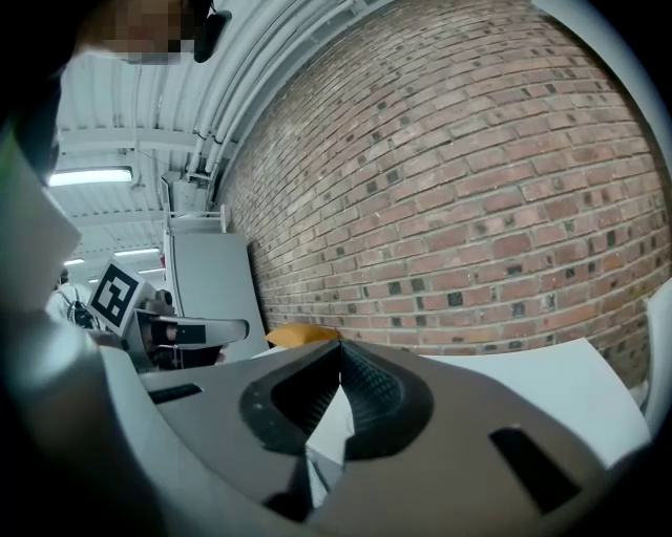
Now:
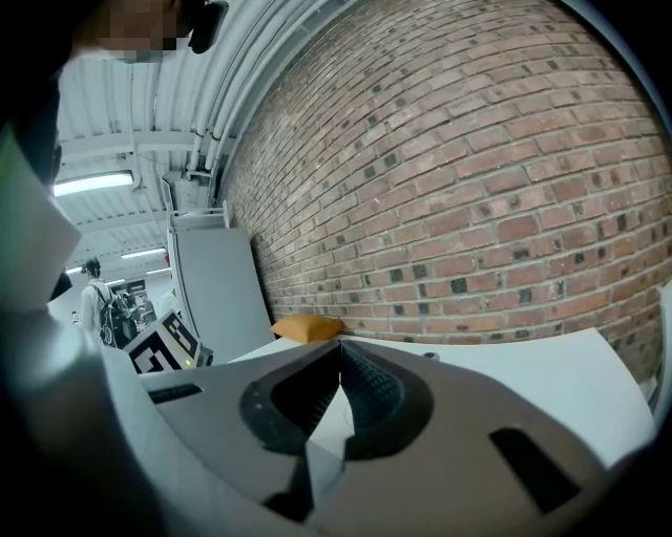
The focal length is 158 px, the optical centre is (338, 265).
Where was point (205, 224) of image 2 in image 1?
[201, 228]
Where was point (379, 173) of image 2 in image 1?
[381, 188]
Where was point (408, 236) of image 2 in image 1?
[408, 250]
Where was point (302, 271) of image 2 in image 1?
[300, 280]
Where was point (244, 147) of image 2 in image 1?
[245, 152]
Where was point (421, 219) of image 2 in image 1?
[420, 235]
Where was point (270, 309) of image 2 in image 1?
[264, 317]
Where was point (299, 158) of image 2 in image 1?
[302, 169]
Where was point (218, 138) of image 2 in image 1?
[220, 142]
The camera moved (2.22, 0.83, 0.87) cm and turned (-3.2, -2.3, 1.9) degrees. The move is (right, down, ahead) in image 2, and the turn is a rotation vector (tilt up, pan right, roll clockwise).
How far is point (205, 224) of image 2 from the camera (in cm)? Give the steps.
Match in image 1: (201, 228)
Lens distortion: too large to triangulate
Estimated depth ~ 149.5 cm
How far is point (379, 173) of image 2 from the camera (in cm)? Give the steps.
Match in image 1: (381, 188)
Lens distortion: too large to triangulate
Estimated depth ~ 46.3 cm
